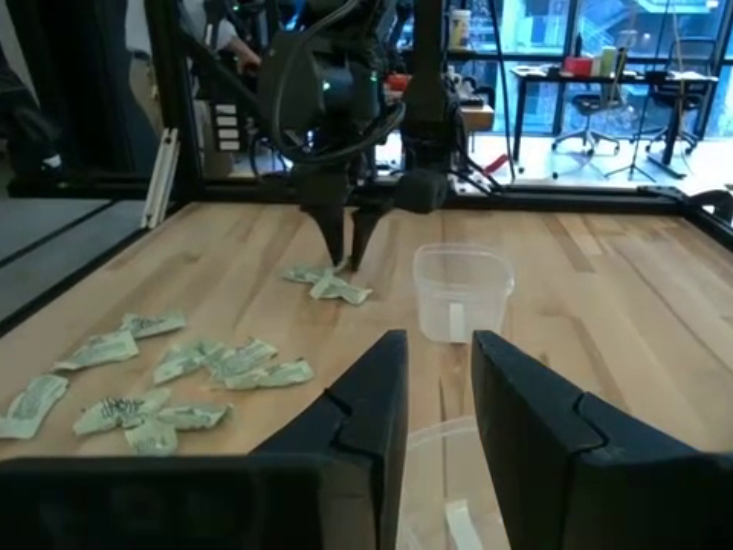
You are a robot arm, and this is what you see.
Query: Which is nearer in depth, point x=153, y=309 or point x=156, y=431?
Result: point x=156, y=431
Query: Check which of point x=129, y=237 and point x=41, y=236 is farther from the camera.
Result: point x=41, y=236
Query: Give me the depth of point x=582, y=54. (in centimetres)
Result: 374
Query: From the camera, how far is point x=281, y=202? (in centimetres)
Result: 75
Query: Tell me the distance from the viewpoint to point x=474, y=257. (in centimetres)
Result: 43
